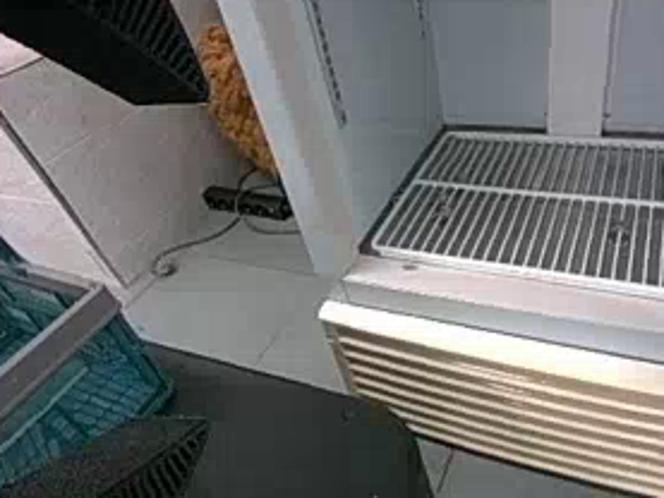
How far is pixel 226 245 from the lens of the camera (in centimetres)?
139.3

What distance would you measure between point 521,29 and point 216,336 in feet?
2.724

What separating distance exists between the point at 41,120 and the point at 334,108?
769mm

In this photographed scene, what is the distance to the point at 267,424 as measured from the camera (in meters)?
0.524

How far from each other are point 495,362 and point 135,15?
22.01 inches

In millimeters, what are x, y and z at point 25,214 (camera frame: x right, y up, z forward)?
(-681, 77, 1274)

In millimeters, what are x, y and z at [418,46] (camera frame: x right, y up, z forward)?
(136, 316, 804)

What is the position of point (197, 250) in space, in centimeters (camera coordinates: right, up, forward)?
(-34.0, -0.4, 141.0)

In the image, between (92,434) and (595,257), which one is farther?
(595,257)

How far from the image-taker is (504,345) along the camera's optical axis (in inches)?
23.71

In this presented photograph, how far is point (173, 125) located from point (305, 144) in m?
0.916

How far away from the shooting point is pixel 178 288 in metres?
1.302

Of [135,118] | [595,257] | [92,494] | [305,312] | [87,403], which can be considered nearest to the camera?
[92,494]

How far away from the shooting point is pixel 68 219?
1204mm

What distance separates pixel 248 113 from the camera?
1.379 metres

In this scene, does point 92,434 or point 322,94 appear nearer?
point 92,434

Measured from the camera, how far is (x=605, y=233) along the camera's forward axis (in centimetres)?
62.6

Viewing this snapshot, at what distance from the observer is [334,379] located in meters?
0.960

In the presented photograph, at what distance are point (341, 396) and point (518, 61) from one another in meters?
0.597

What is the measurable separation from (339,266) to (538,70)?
0.454 m

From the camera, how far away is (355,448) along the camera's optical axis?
0.479 meters

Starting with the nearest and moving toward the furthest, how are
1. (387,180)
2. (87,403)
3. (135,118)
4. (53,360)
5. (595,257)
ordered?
(53,360)
(87,403)
(595,257)
(387,180)
(135,118)

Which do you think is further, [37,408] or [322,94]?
[322,94]
